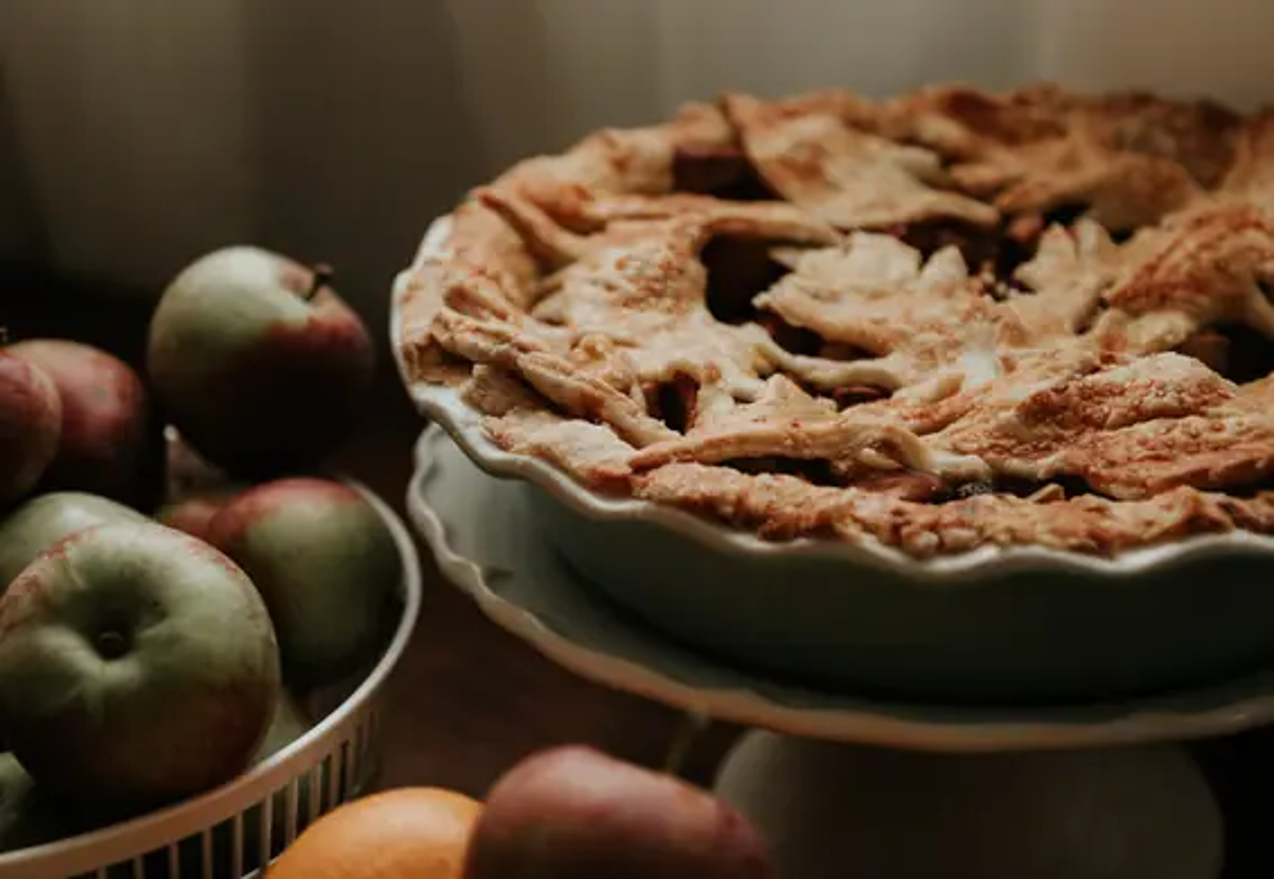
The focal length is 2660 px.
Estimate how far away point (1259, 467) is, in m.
0.686
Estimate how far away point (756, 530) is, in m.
0.672
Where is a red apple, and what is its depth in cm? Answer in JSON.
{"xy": [258, 361], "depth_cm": 81.3}
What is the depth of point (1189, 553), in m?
0.658
